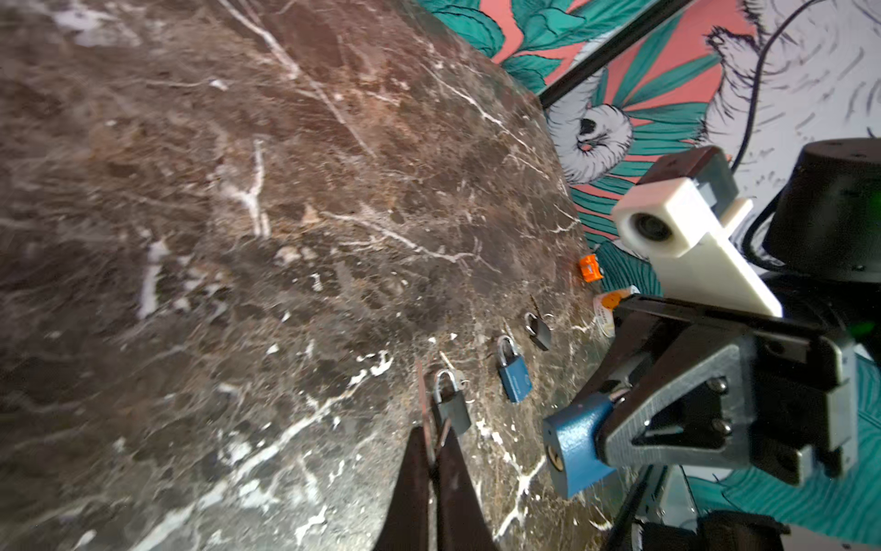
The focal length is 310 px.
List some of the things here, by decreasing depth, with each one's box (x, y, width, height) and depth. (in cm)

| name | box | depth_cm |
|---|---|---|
| orange object | [579, 254, 24, 29] | 54.8 |
| black padlock | [524, 312, 28, 39] | 38.4 |
| black padlock | [432, 369, 39, 67] | 25.5 |

